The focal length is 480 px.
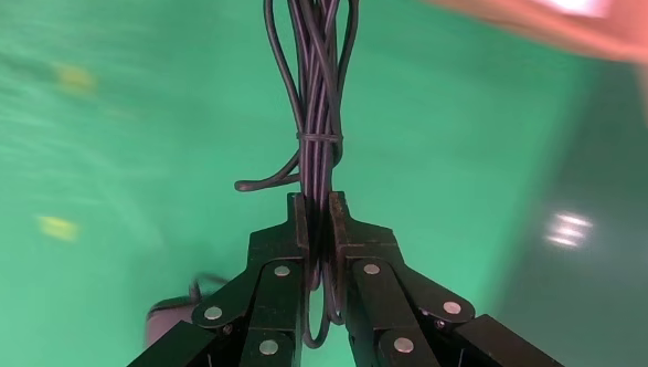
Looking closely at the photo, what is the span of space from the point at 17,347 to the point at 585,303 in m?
0.357

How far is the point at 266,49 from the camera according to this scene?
0.221m

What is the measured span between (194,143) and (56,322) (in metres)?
0.109

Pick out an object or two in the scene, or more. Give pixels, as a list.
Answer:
- mouse (172,323)

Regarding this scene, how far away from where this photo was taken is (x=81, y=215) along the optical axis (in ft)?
0.687

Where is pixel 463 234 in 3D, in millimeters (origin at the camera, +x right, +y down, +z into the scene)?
(82, 31, 293)

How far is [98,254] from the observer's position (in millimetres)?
217

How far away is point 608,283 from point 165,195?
311 mm

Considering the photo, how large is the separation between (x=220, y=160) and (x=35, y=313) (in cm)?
11.3

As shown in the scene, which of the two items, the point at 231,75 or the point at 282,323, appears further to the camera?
the point at 231,75

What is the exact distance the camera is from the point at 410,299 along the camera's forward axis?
0.349 feet

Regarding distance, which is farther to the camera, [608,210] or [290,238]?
[608,210]

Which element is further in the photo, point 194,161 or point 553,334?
point 553,334

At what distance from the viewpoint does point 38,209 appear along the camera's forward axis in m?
0.202

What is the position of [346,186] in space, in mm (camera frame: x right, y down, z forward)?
(11, 2, 255)

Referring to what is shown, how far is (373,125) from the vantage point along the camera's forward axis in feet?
0.826

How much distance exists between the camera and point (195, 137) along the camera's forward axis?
0.720 feet

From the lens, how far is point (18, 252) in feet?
0.667
